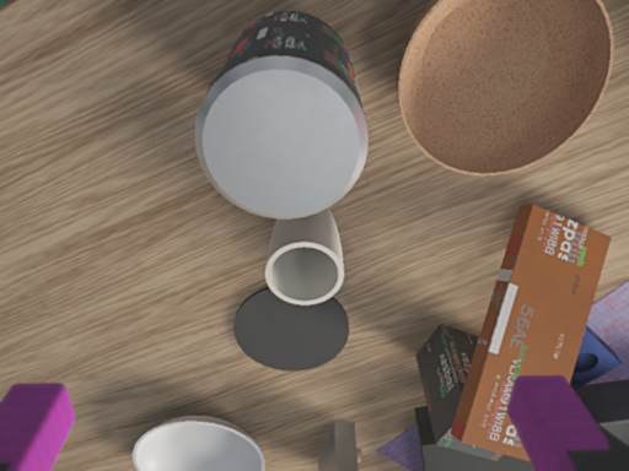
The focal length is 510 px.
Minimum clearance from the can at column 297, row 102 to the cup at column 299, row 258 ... 4 cm
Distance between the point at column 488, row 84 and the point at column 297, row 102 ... 15 cm
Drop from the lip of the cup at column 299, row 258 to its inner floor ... 6 cm
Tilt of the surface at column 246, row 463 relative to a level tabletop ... 40°
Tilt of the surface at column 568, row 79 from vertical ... 35°
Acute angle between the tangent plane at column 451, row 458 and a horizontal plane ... 0°
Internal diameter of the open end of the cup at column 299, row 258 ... 4 cm
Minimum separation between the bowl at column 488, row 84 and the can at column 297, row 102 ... 2 cm
